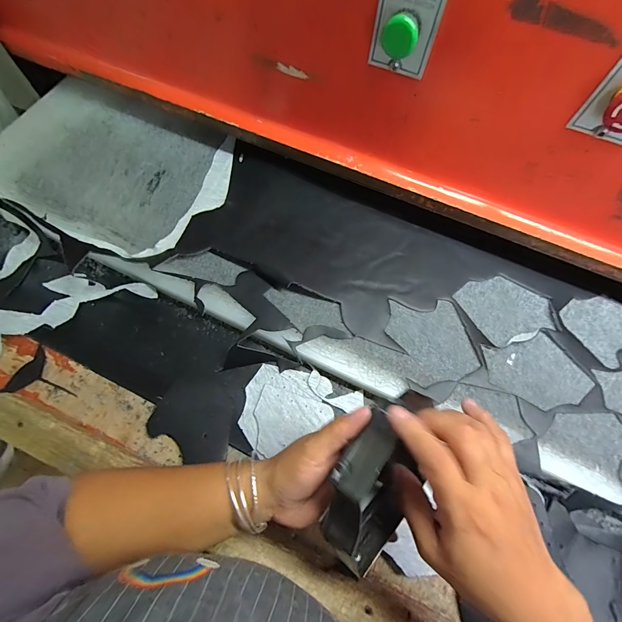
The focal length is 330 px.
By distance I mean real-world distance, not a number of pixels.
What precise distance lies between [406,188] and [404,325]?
192mm

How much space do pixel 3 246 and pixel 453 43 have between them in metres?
0.657

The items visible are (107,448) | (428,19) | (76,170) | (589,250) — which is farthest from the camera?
(76,170)

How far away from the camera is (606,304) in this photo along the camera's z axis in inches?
19.02

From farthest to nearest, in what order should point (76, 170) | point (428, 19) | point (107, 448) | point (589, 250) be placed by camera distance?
1. point (76, 170)
2. point (589, 250)
3. point (107, 448)
4. point (428, 19)

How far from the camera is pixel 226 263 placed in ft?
1.589

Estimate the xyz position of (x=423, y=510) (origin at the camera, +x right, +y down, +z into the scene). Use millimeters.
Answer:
(83, 147, 245)

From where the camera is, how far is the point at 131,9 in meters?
0.435

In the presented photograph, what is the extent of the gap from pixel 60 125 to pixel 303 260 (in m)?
0.484

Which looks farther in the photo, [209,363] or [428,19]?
[209,363]

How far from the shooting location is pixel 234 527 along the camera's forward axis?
11.47 inches

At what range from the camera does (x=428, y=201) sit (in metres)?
0.466

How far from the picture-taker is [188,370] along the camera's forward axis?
1.485 feet

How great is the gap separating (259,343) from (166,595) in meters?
0.312

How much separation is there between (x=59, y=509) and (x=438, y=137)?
0.530m

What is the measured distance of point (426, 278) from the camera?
48.4 cm

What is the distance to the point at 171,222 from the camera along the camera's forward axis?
0.503 metres

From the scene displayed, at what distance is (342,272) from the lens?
1.582 feet

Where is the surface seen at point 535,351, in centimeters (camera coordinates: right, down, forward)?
(30.5, 5.5, 45.3)

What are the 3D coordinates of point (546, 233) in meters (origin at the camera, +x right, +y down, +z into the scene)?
(0.309, -0.101, 0.437)

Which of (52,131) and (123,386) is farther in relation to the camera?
(52,131)

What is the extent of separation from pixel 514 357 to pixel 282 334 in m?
0.312
